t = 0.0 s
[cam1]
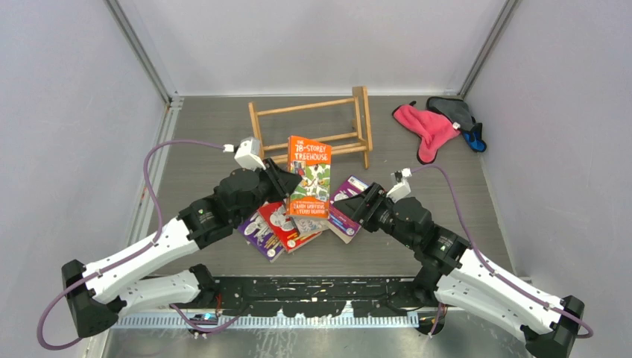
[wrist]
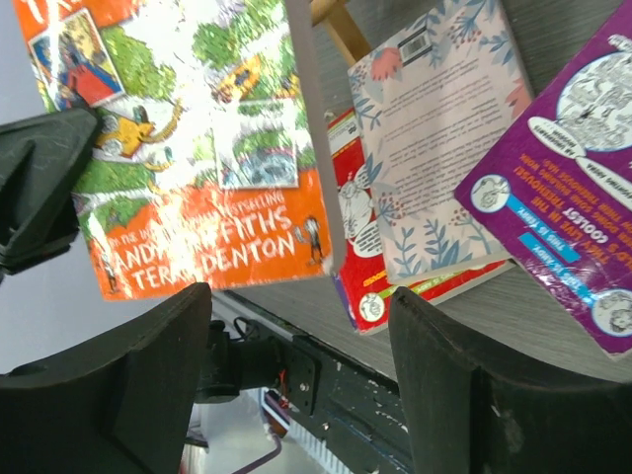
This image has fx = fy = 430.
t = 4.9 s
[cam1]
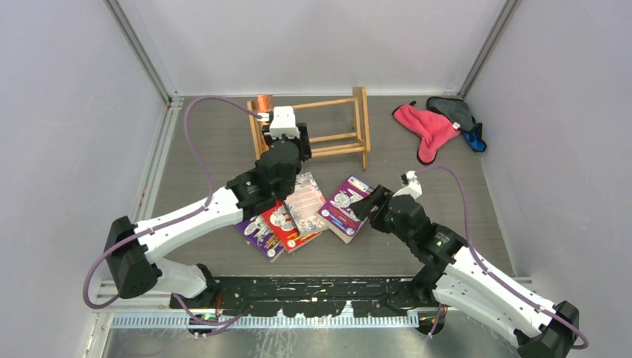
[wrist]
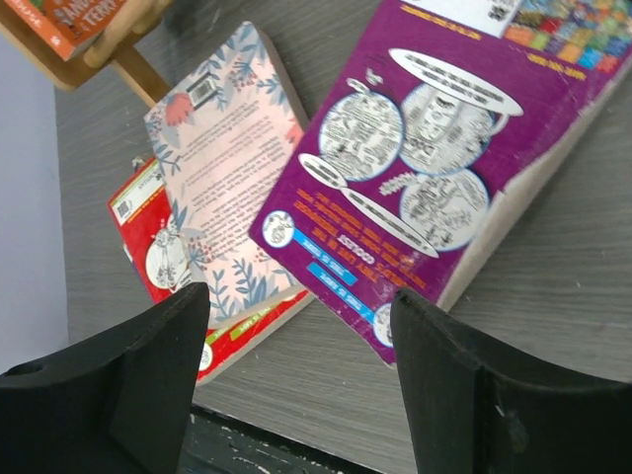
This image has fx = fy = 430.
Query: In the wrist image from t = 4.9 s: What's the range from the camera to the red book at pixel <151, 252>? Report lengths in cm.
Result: ~36.8 centimeters
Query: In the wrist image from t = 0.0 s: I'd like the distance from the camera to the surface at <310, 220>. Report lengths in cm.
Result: ~19.3 centimeters
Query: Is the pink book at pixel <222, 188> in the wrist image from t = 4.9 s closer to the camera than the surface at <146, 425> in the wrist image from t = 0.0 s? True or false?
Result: false
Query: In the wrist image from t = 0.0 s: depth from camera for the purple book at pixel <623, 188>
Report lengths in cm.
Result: ~21.1 centimeters
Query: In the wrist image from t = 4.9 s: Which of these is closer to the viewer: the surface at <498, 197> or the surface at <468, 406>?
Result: the surface at <468, 406>
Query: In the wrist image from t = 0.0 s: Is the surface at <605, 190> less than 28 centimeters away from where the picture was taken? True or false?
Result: true
